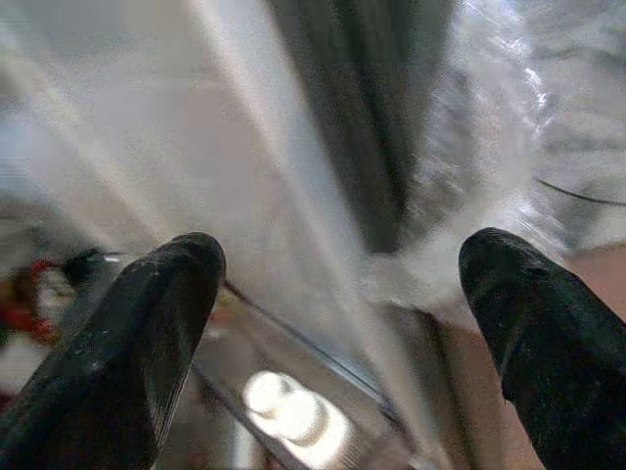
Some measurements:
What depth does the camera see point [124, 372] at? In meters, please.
0.060m
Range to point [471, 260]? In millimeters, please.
97mm
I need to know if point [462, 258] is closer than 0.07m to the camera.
no
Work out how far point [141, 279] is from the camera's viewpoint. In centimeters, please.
7.1cm
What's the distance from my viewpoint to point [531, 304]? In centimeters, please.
7.3cm
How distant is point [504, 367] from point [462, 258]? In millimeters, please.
30mm
